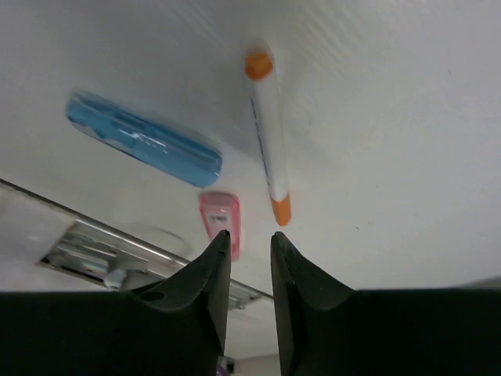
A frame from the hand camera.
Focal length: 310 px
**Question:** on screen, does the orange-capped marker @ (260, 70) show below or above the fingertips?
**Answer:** above

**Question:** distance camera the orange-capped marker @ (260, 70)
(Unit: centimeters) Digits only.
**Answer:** 13.1

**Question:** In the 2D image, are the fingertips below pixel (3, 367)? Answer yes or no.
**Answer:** no

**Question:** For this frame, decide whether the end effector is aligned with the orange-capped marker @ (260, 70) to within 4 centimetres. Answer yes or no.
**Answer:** no

